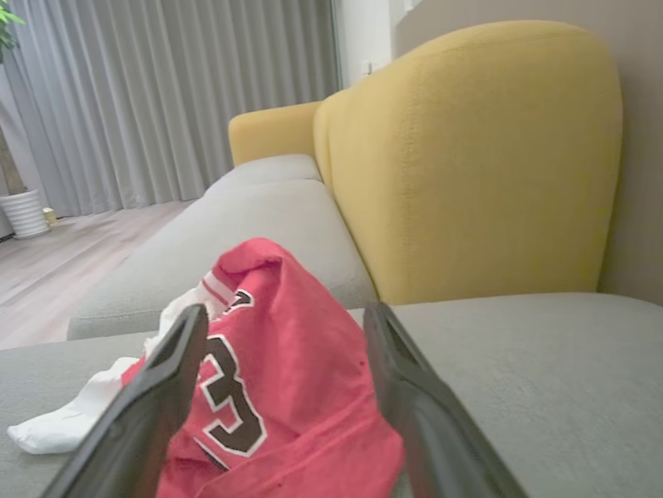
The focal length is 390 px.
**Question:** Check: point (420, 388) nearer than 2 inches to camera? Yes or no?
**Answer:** No.

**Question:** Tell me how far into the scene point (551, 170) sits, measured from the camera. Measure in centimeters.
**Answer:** 53.7 centimeters.

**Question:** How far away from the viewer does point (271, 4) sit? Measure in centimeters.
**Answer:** 337.0 centimeters.

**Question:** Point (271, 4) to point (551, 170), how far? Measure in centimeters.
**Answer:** 353.2 centimeters.

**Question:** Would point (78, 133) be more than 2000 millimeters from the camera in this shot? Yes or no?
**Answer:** Yes.

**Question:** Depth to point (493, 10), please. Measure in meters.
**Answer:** 0.906 meters.

